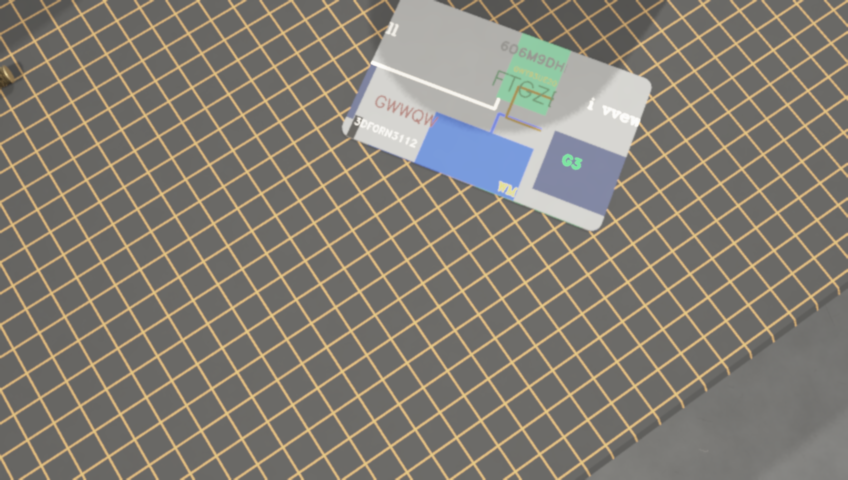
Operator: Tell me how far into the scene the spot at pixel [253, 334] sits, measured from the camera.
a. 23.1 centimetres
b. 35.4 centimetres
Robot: a. 23.1 centimetres
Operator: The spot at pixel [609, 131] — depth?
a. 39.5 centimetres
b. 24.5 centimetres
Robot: b. 24.5 centimetres
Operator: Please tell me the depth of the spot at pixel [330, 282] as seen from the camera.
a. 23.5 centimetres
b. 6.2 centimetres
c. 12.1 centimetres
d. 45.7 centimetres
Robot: a. 23.5 centimetres
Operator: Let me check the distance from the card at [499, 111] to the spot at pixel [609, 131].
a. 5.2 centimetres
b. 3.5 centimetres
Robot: b. 3.5 centimetres
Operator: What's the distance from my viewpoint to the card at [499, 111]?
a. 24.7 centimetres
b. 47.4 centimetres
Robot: a. 24.7 centimetres
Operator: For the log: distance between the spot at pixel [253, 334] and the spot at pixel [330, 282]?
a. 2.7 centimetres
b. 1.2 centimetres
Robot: a. 2.7 centimetres
